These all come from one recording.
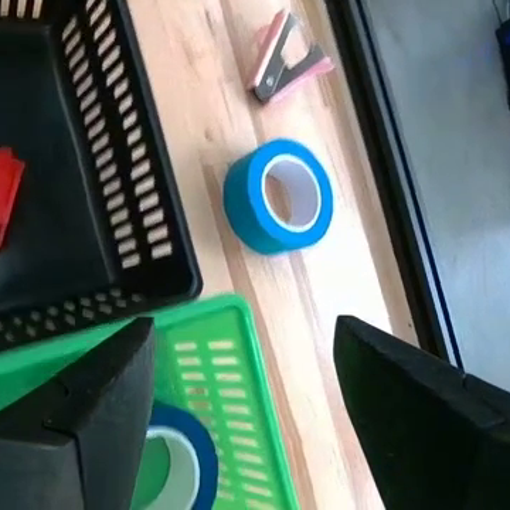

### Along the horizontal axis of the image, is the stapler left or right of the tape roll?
right

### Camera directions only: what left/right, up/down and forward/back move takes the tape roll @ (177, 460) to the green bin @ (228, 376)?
2.2 cm to the right, 4.0 cm up, 0.9 cm back

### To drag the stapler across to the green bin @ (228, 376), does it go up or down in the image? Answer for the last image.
down

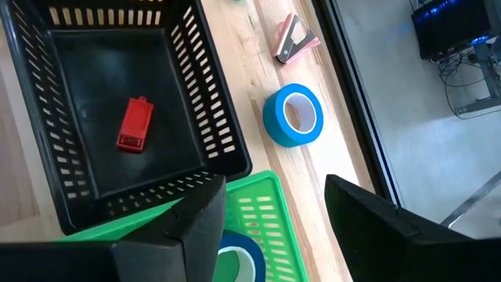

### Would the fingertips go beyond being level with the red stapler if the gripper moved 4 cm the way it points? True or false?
false

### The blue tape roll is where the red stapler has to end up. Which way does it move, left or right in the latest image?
right

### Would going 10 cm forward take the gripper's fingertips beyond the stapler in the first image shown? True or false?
false

